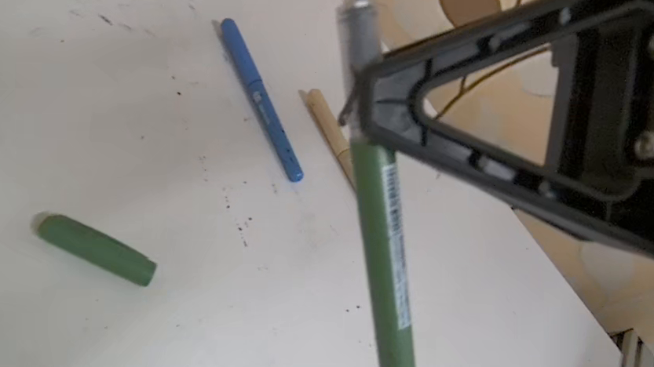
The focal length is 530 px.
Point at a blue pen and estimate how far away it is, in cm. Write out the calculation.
Location: (261, 101)
Endpoints: (222, 19), (298, 181)
Size in pixels = √((298 - 222)² + (181 - 19)²) = 179 px
True size ≈ 14.0 cm
Distance = focal length · true size / size in pixels = 530 · 14.0 / 179 = 41.5 cm
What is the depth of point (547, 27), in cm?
12.0
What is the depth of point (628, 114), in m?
0.123
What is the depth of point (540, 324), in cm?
49.4
